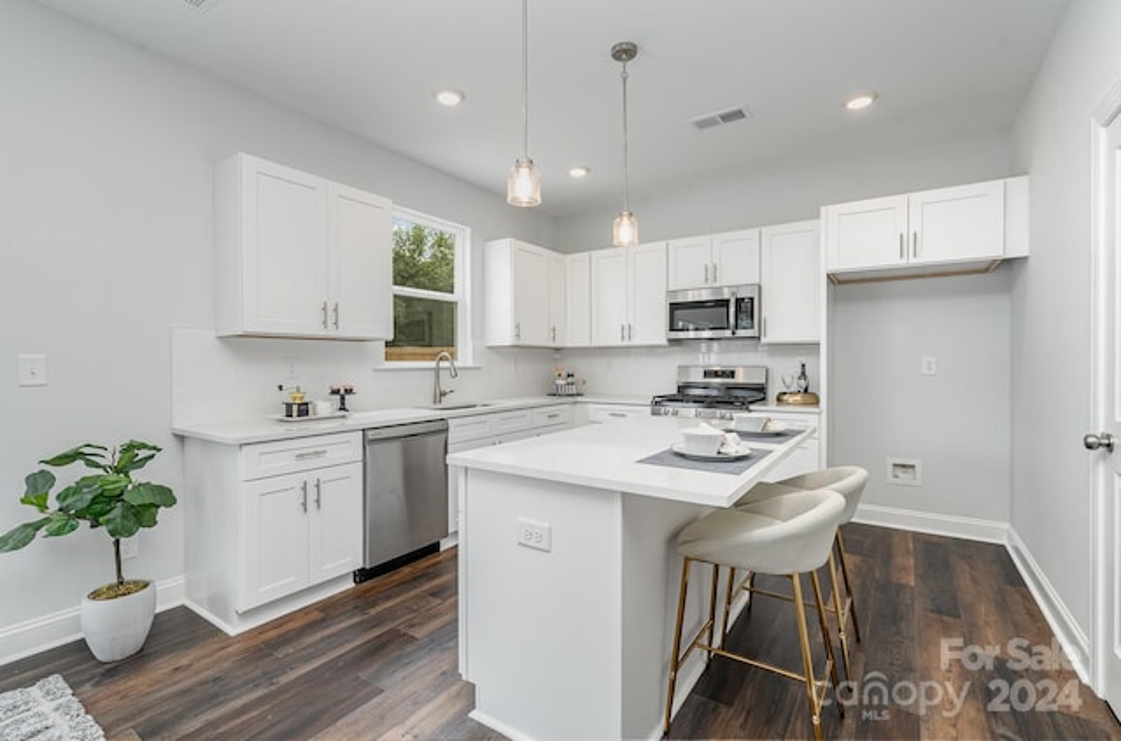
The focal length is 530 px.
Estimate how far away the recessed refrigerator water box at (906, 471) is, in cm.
390.3
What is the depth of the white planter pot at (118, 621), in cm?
216.0
